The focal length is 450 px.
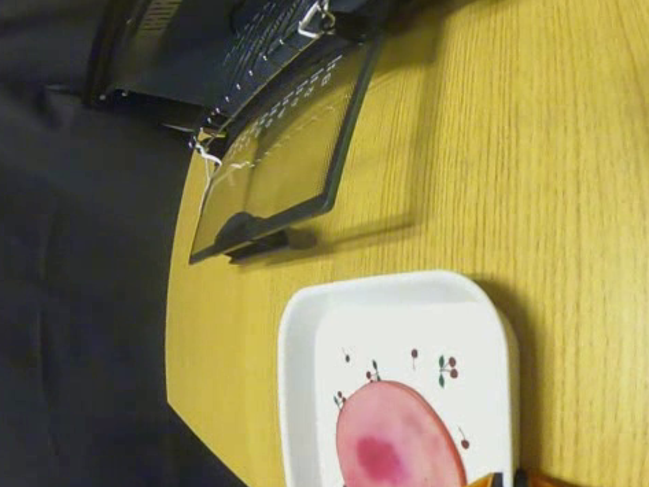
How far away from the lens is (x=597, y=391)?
0.107 metres

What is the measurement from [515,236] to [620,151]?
5.0cm

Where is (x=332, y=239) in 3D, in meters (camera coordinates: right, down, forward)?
(0.005, -0.003, 0.258)

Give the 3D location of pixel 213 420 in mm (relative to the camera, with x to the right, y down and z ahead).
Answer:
(-148, 220, 485)

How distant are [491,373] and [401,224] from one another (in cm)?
9.2

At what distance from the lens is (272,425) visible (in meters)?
0.323

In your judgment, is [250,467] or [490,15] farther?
[250,467]

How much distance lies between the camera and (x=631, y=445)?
0.093 meters

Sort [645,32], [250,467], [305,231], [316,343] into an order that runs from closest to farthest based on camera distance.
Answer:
[645,32] → [316,343] → [305,231] → [250,467]

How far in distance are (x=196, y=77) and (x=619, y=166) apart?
410 mm

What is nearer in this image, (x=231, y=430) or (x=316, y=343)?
(x=316, y=343)

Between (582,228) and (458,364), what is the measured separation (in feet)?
0.237

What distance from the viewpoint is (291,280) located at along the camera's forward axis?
11.82 inches

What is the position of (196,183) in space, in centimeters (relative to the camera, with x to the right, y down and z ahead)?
(-19.8, -10.4, 65.7)

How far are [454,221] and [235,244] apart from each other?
14.3cm

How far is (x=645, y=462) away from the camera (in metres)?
0.088

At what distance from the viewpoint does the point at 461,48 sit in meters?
0.196

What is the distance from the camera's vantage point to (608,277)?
0.111 meters

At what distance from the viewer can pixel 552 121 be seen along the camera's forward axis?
14.1cm

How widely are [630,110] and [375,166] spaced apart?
13.6 centimetres

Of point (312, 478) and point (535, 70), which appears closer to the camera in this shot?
point (535, 70)

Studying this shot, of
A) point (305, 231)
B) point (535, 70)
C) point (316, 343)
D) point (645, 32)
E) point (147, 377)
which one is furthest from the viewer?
point (147, 377)

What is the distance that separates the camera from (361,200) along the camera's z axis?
0.238 meters
